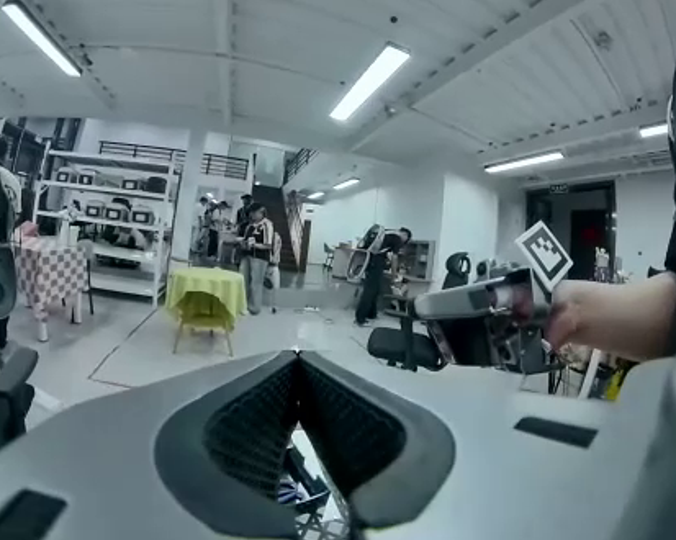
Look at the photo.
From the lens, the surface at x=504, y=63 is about 1.6 m away.
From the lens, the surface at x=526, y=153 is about 3.0 m away.
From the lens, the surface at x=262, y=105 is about 2.8 m away.
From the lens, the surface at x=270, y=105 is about 2.8 m away.
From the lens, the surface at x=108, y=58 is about 1.4 m away.
